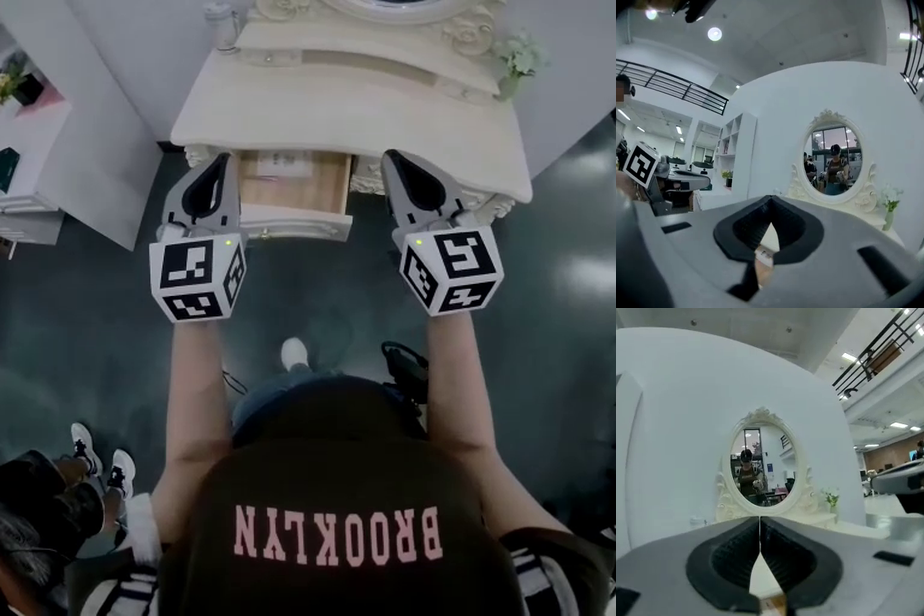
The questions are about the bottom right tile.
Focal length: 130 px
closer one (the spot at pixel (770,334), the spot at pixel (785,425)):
the spot at pixel (785,425)
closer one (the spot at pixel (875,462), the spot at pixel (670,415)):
the spot at pixel (670,415)
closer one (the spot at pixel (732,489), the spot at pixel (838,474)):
the spot at pixel (732,489)
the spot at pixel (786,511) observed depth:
78 centimetres
